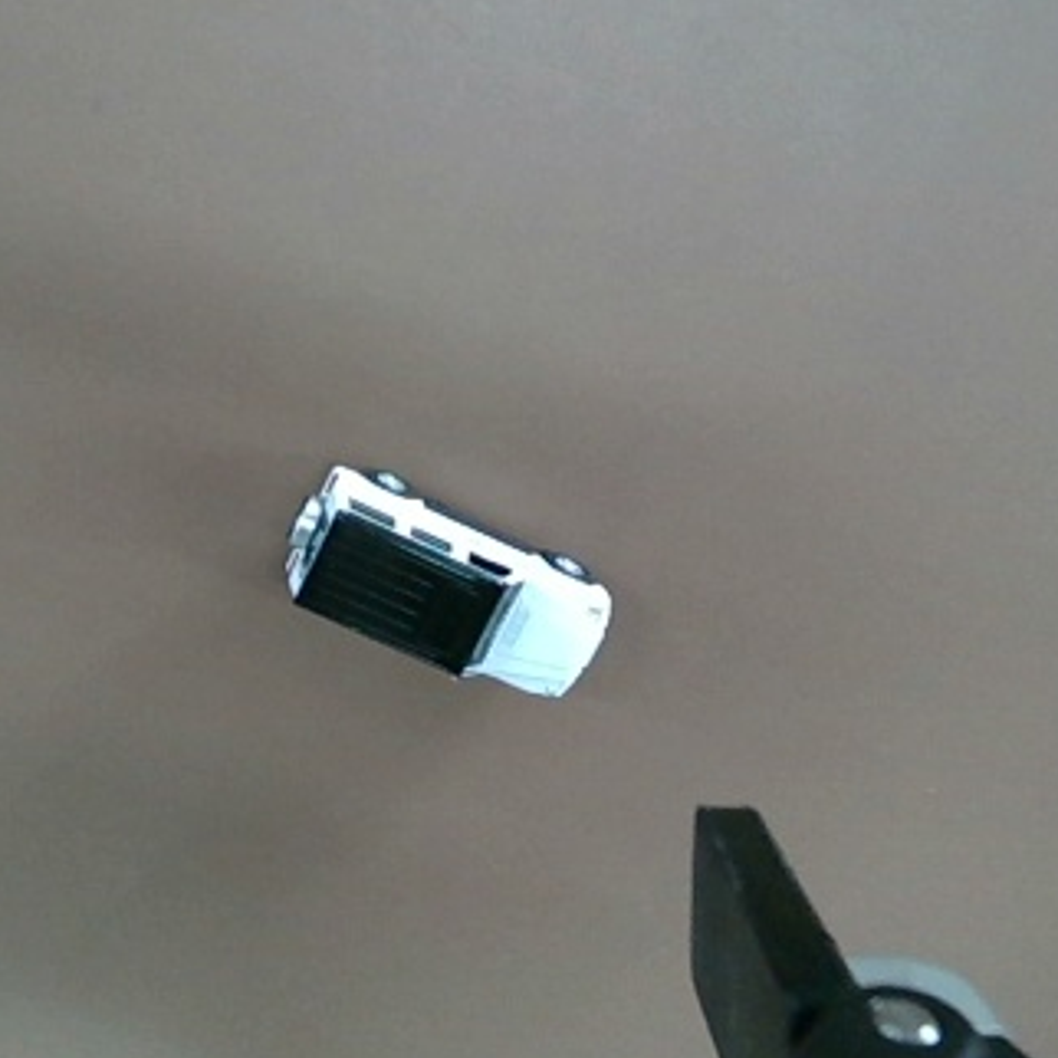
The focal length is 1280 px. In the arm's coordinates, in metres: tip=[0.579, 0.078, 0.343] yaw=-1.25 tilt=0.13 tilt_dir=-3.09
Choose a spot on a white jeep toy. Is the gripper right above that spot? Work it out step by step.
White jeep toy: at (395, 566)
Where the gripper would land: (404, 326)
Offset right in the image ≈ -0.003 m
Offset up in the image ≈ -0.080 m
Image right, in the arm's axes = (cos(yaw), sin(yaw)) = (cos(-1.25), sin(-1.25)) = (0.315, -0.949)
Image up, in the arm's axes = (-sin(yaw), cos(yaw)) = (0.949, 0.315)
Move = offset right × image right + offset up × image up = -0.003 × (0.315, -0.949) + (-0.080) × (0.949, 0.315) = (-0.077, -0.022) m
New position = tip + move = (0.579, 0.078) + (-0.077, -0.022) = (0.502, 0.056) m
Distance to move = √((-0.077)² + (-0.022)²) = 0.080 m
Lined up (within 0.02 m)? 0.080 ≥ 0.02, so no
